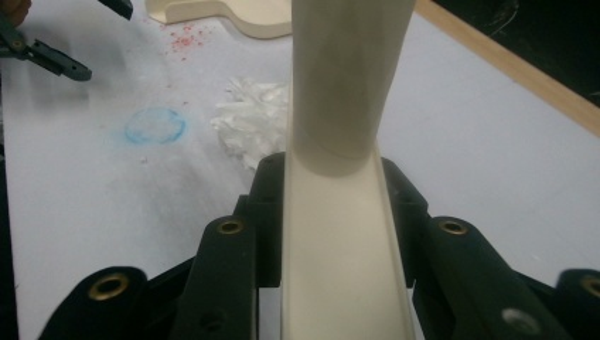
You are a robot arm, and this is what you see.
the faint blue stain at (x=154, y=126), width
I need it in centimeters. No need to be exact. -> 5
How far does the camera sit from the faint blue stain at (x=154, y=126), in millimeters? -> 261
